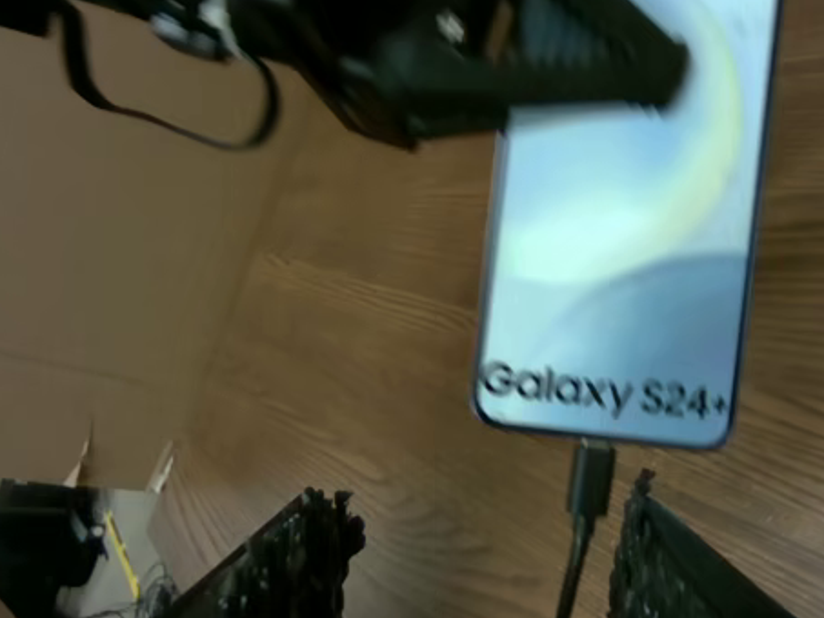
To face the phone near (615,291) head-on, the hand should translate 4 cm to the right and 1 cm up.
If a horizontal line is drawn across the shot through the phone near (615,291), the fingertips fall below it.
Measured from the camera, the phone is 17 cm away.
